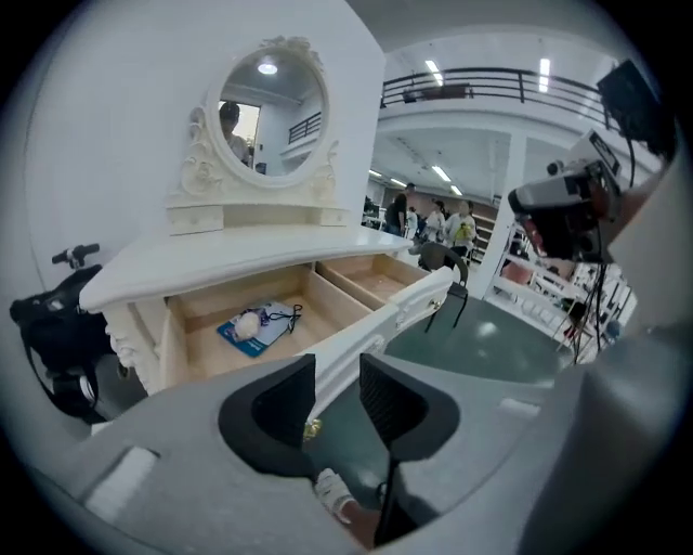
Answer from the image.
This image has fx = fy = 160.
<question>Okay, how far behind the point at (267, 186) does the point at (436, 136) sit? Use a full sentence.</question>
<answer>Relative to the camera, the point at (436, 136) is deeper than the point at (267, 186) by 165.0 cm.</answer>
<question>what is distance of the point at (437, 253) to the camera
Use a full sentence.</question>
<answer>Relative to the camera, the point at (437, 253) sits at a depth of 140.6 cm.</answer>
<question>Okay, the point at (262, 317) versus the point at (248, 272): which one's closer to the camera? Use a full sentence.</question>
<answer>The point at (262, 317) and the point at (248, 272) differ in depth, and the closer of them is the point at (248, 272).</answer>
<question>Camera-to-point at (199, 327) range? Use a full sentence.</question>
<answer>The point at (199, 327) sits 26.2 cm from the camera.</answer>
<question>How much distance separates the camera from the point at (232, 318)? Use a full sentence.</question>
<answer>Measured from the camera, the point at (232, 318) is 30.9 cm away.</answer>
